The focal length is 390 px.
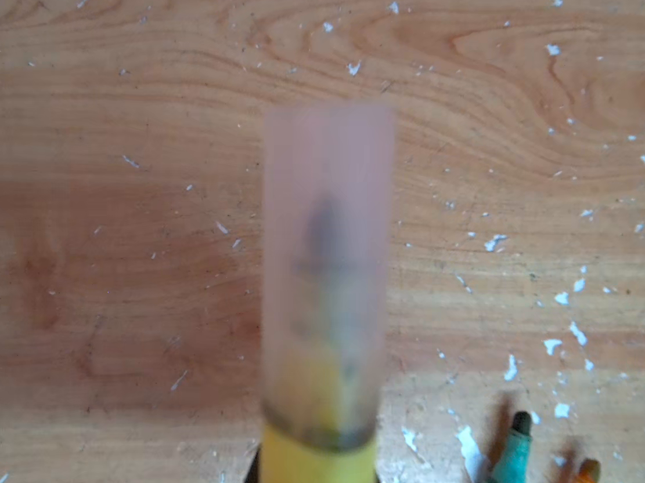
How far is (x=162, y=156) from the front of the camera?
0.458 feet

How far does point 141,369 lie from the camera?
136 millimetres

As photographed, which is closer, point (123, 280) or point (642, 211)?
point (123, 280)

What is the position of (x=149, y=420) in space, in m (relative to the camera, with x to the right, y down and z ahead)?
(-0.061, 0.059, 0.135)

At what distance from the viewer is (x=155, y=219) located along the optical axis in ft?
0.454

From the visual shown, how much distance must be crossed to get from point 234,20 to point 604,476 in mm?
212

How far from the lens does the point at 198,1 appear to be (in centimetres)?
14.4

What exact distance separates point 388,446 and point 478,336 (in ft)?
0.165

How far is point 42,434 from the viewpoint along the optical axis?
0.430 feet

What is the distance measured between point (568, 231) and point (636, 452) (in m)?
0.082

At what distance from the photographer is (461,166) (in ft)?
0.499

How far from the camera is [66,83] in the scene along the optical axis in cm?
13.7

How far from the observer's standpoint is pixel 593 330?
0.155m

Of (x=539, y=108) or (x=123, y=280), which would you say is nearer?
(x=123, y=280)

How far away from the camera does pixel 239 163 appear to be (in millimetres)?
143

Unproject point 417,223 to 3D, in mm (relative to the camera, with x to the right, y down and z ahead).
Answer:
(35, -6, 149)

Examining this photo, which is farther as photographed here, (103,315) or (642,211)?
(642,211)

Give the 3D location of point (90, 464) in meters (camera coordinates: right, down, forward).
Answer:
(-0.081, 0.073, 0.132)

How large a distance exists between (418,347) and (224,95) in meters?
0.113

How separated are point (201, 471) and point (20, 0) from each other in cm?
17.2

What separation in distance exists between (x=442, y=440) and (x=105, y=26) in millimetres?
189
